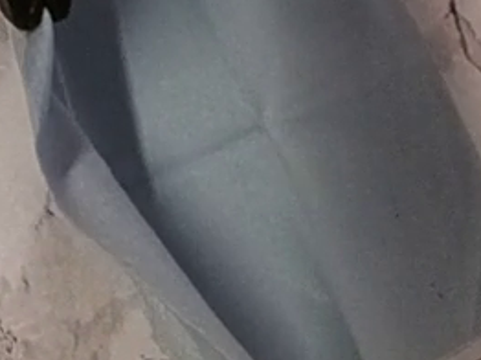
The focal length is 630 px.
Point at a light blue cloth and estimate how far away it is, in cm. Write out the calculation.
Position in the image: (252, 135)
Edge pixels: (85, 229), (432, 63)
Apparent size = √((432 − 85)² + (229 − 63)²) = 385 px
Real size ≈ 9.4 cm
Depth = focal length × real size ÷ apparent size = 630 × 9.4 ÷ 385 = 15.4 cm
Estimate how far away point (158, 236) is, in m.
0.135
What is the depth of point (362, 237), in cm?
14.3
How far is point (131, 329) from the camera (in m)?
0.129
